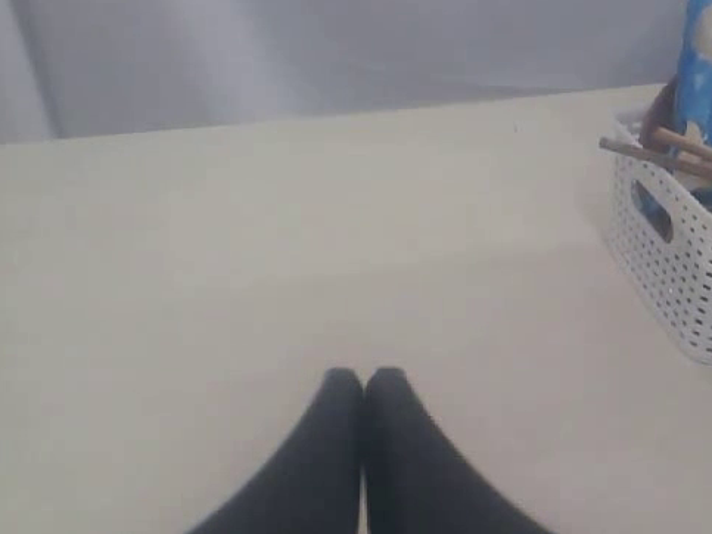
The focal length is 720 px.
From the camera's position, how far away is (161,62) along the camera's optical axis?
0.672 metres

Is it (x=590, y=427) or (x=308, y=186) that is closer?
(x=590, y=427)

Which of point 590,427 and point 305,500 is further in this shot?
point 590,427

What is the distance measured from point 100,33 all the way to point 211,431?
0.429 metres

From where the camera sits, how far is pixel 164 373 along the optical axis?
1.376 feet

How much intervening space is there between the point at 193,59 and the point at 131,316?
0.996ft

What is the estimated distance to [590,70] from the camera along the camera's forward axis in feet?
2.321

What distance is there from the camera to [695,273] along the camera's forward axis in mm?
367

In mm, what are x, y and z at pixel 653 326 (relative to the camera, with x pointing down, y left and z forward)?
(34, -172, 420)

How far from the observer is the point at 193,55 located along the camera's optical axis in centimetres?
66.9

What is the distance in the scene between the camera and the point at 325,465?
0.086 meters

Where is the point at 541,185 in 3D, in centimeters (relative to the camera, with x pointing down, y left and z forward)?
(-6.5, -14.7, 57.1)

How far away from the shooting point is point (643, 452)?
347 millimetres

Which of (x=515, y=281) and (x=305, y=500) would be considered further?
(x=515, y=281)

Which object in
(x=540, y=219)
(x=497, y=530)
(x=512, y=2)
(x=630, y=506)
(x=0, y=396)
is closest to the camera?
(x=497, y=530)

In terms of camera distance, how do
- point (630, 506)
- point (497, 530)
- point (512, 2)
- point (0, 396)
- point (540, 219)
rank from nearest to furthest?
point (497, 530)
point (630, 506)
point (0, 396)
point (540, 219)
point (512, 2)

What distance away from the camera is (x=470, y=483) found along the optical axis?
0.258ft

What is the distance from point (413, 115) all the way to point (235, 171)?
0.621 ft

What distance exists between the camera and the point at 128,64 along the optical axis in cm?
67.1

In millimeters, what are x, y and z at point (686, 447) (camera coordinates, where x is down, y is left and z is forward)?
(86, -157, 348)

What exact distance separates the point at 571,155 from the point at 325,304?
0.907 feet

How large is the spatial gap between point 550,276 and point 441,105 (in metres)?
0.305

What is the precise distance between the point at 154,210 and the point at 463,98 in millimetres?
323
